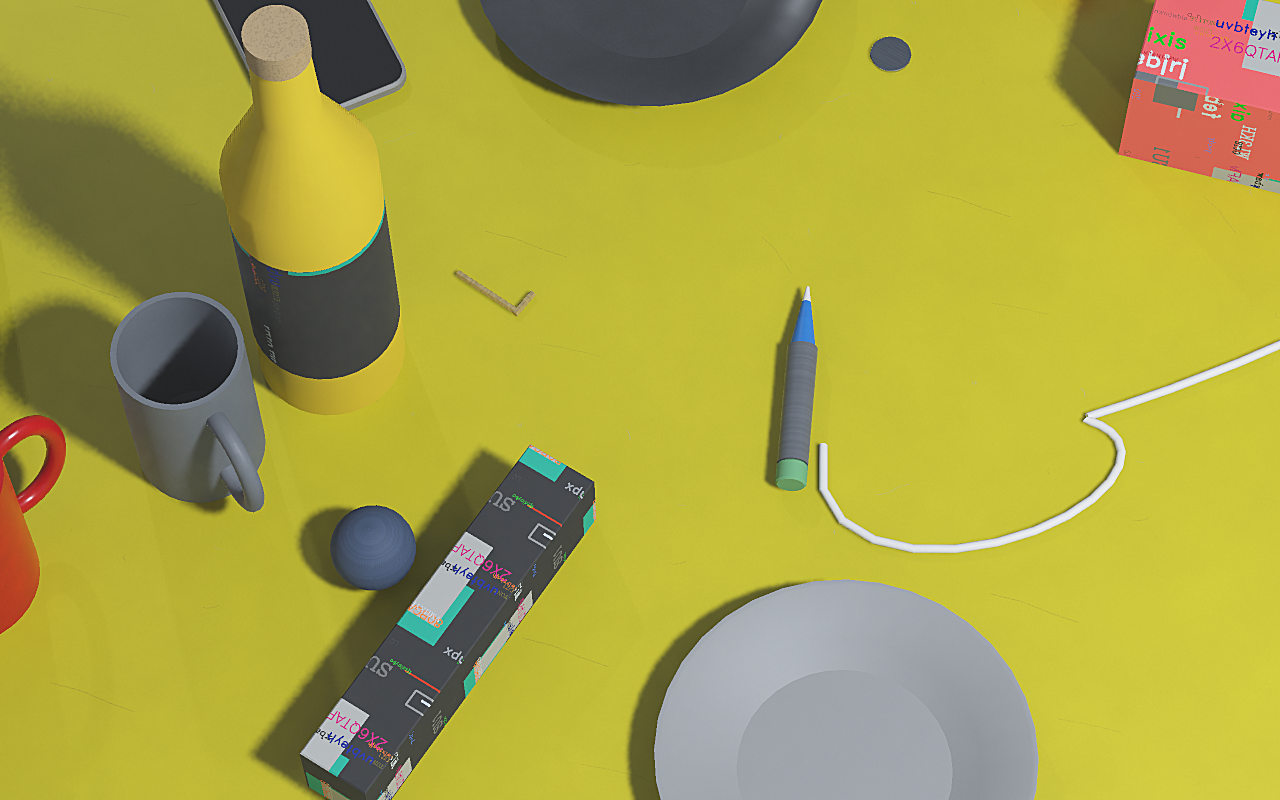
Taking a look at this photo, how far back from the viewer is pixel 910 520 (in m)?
1.862

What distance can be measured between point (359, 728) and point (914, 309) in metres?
0.378

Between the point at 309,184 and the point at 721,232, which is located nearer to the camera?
the point at 309,184

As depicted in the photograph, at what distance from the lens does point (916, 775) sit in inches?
70.65

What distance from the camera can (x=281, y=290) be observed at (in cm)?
178.0

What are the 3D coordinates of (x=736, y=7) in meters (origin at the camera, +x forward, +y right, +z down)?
(2.002, 0.053, -0.214)

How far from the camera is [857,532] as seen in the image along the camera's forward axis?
6.089 feet

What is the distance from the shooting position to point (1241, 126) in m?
1.903

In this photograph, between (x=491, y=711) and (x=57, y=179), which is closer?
(x=491, y=711)

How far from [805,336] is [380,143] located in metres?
0.258

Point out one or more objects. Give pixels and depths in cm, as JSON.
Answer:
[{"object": "hex key", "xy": [495, 296], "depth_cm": 192.1}, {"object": "ball", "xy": [373, 547], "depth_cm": 181.4}]

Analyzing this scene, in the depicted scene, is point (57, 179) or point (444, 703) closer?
point (444, 703)

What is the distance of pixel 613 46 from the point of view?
1.991 metres

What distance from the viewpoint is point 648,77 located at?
77.68 inches

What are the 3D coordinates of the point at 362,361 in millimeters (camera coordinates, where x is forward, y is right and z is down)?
(1854, -140, -19)

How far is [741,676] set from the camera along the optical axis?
181.2 centimetres

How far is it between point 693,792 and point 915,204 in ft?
1.179

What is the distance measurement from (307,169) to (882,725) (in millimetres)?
396
